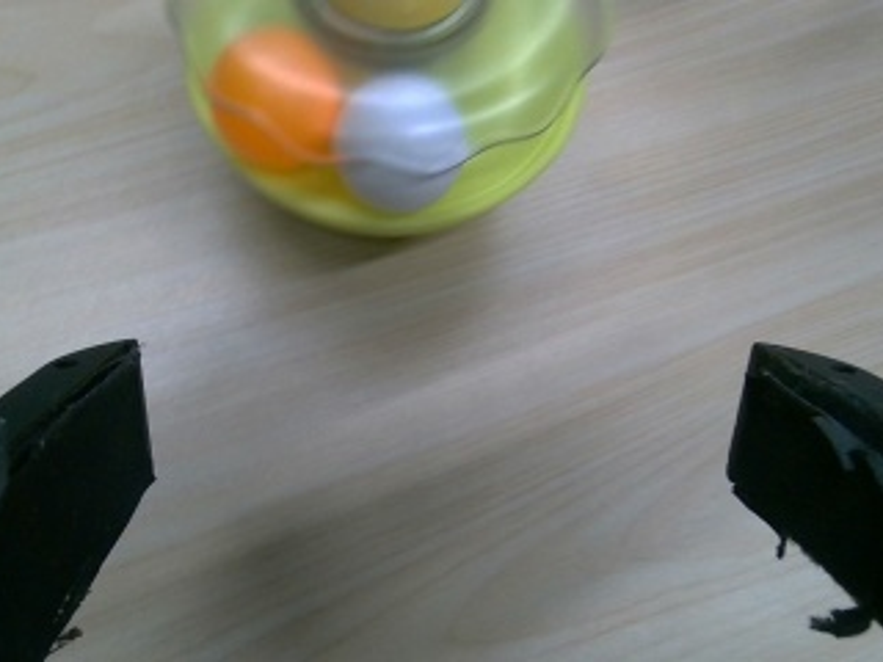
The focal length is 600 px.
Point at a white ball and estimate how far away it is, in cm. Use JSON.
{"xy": [401, 136], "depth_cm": 10.6}
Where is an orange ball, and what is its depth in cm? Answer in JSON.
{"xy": [274, 89], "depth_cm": 10.6}
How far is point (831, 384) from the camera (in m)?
0.072
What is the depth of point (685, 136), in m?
0.179
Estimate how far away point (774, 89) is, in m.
0.188
